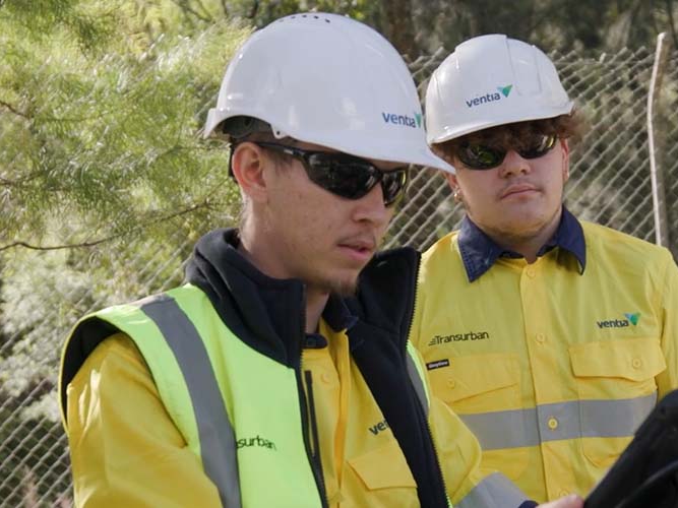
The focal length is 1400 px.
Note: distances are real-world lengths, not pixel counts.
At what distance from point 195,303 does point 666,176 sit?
16.1 feet

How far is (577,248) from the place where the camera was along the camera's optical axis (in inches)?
147

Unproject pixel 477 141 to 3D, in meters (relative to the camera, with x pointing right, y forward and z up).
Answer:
(0.37, 3.78, 0.30)

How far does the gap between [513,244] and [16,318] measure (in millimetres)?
3285

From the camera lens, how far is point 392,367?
9.38 feet

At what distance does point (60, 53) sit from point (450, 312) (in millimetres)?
2009

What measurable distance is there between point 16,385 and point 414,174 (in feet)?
6.90

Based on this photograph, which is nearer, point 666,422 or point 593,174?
point 666,422

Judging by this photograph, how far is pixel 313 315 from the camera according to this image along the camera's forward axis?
280 centimetres

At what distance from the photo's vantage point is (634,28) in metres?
10.4

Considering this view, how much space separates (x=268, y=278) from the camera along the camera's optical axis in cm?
262

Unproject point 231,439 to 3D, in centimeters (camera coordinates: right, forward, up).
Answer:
(-19, 244, -32)

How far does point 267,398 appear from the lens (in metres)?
2.50

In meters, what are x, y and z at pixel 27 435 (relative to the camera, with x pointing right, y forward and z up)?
(-1.44, 6.47, -0.84)

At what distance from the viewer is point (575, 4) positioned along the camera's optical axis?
34.4ft

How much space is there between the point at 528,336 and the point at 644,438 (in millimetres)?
1385

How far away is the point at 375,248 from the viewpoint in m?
2.85

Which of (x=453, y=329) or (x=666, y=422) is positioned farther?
(x=453, y=329)

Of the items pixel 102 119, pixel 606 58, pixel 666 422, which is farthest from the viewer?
pixel 606 58

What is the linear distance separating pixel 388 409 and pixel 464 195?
3.72 ft

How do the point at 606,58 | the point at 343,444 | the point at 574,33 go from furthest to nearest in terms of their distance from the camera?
the point at 574,33 > the point at 606,58 > the point at 343,444

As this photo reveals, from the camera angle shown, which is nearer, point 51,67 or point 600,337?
point 600,337

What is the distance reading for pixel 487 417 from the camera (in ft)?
11.8
